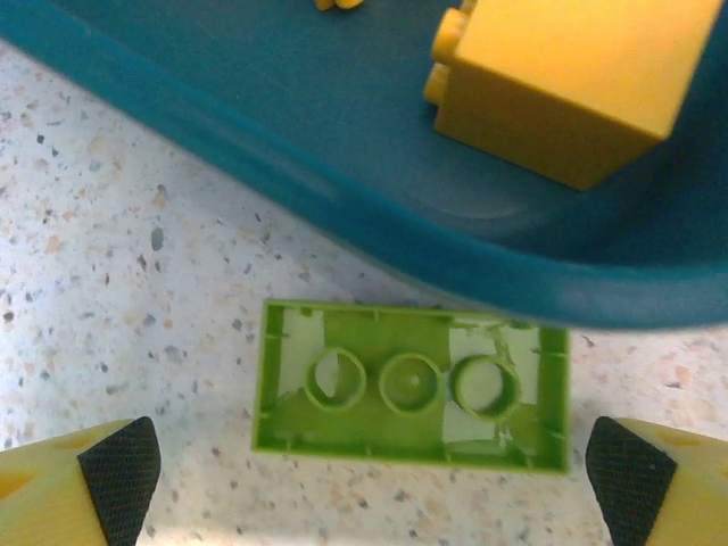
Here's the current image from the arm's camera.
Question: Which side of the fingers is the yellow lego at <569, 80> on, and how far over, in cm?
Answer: right 3.3 cm

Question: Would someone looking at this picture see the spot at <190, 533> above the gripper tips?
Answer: no

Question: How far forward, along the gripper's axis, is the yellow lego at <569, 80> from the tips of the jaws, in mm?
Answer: 13 mm

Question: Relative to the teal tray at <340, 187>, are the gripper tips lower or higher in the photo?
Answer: lower

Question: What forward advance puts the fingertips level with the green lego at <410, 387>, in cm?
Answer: 0.5 cm

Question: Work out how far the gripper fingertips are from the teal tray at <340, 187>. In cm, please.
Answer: 6.8 cm

